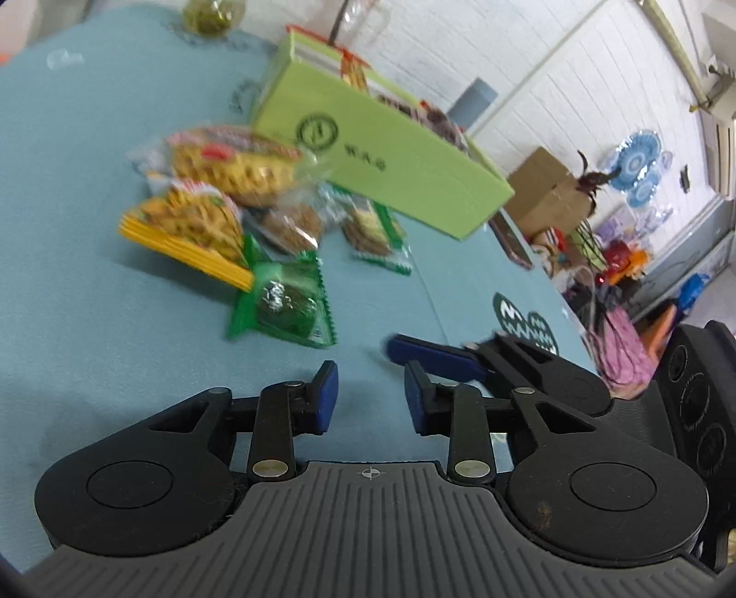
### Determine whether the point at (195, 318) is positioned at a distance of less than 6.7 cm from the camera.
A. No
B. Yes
A

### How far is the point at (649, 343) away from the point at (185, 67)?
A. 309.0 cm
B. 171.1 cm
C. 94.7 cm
A

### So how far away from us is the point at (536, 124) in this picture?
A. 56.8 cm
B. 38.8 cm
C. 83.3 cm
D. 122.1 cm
C

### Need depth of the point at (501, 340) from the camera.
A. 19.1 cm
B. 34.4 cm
A

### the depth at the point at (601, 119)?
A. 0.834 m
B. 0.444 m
A

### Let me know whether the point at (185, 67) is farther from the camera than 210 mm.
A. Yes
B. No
A

